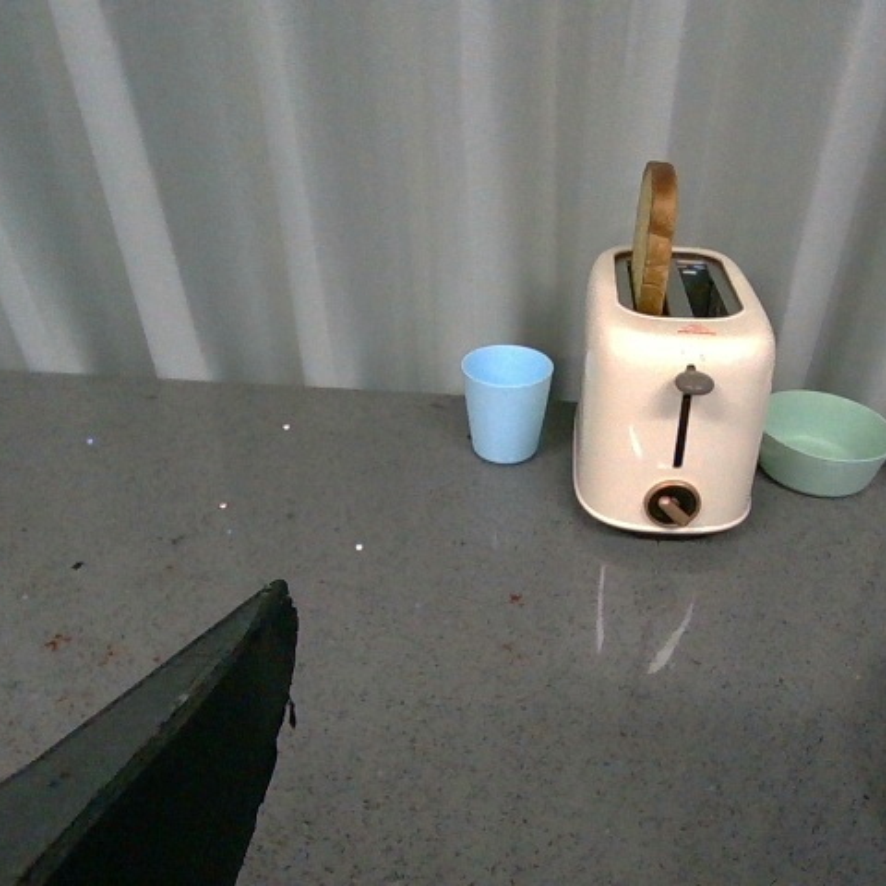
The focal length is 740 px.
hmm, the toaster... left of my hand or right?
Right
Going 70 centimeters along the direction the fingers point: short of the toaster still?
No
